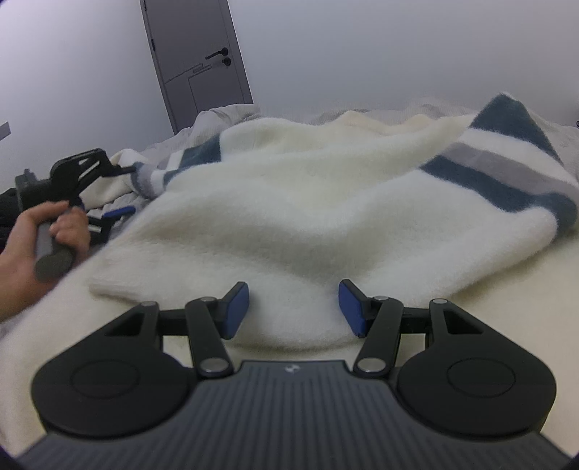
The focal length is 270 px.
Operator: How big is the depth gap between point 338,91 and point 273,143? No need to be exact. Answer in a sentence.
Robot: My estimate is 66 cm.
Operator: Taking point 349,348 as the reference, how far behind it is point 223,24 in depth? No need to be exact. Tell me briefly.
Robot: Close to 100 cm.
Operator: Given 8 cm, is point 431,373 nearer the camera than that? Yes or no?
Robot: yes
Operator: Which one's further back, point 223,57 or point 300,142? Tell me briefly.
Robot: Point 223,57, by depth.
